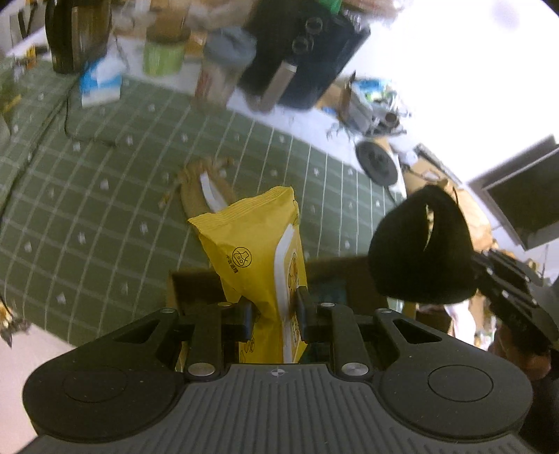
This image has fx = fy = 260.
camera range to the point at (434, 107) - 781mm.
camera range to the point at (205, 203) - 417mm.
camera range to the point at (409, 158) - 906mm.
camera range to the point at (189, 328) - 87mm.
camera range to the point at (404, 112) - 647mm.
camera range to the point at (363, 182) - 627mm.
